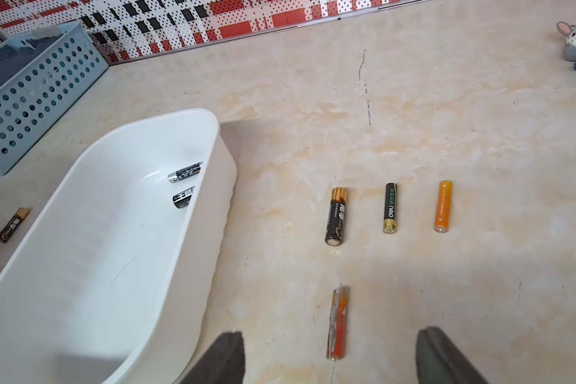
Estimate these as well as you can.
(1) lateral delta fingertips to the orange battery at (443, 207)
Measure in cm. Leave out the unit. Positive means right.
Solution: 9.5
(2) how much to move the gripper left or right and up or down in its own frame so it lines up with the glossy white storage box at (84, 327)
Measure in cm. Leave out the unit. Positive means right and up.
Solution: (-22.0, -14.6)
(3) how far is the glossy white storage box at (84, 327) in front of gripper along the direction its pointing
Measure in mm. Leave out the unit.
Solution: 127
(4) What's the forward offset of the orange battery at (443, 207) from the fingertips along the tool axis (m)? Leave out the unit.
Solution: 0.155
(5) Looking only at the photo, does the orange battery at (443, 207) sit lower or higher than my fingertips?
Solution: higher
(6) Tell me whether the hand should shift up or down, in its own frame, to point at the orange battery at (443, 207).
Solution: down
